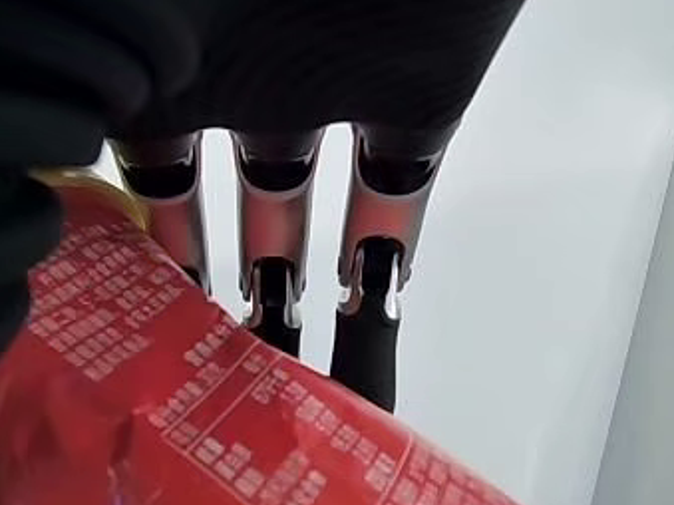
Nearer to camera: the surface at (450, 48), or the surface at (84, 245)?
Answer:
The surface at (450, 48).
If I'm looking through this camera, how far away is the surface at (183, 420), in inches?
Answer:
3.2 in.
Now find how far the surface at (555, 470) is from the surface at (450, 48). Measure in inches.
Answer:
23.8 in.
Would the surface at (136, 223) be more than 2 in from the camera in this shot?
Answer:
Yep.
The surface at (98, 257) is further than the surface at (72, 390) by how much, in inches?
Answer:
0.8 in.
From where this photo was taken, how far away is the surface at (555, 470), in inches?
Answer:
23.7 in.
